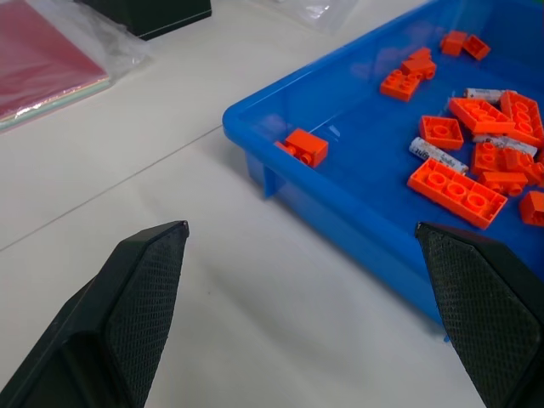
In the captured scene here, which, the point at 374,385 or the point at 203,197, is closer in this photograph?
the point at 374,385

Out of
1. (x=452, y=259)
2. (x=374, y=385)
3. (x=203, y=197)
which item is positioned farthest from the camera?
(x=203, y=197)

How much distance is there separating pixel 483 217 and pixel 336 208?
0.11 meters

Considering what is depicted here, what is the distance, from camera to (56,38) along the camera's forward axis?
36.6 cm

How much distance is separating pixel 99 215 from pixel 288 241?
136mm

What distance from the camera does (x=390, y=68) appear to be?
0.32m

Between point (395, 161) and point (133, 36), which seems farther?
point (133, 36)

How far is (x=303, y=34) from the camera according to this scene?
1.303 feet

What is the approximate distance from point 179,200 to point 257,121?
0.263 ft

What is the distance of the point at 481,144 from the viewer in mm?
264

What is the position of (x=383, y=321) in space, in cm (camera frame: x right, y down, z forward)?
(6.4, 6.6, 19.0)

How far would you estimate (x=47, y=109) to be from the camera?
0.31 metres

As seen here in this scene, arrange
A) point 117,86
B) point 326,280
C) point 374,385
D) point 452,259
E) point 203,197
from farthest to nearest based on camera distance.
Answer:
point 117,86
point 203,197
point 326,280
point 374,385
point 452,259

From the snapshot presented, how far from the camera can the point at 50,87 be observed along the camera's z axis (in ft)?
1.02

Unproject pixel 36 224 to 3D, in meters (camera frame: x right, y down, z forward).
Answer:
(-0.166, 0.013, 0.233)

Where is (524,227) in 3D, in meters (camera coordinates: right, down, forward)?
(0.171, 0.014, 0.223)

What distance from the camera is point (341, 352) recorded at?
0.584 feet

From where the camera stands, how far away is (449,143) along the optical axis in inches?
10.37

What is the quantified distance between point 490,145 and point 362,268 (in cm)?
15.0

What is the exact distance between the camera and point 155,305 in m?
0.08

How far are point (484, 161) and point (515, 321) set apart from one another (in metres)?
0.23

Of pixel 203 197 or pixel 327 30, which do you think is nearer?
pixel 203 197

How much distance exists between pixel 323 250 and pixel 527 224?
14.1 centimetres
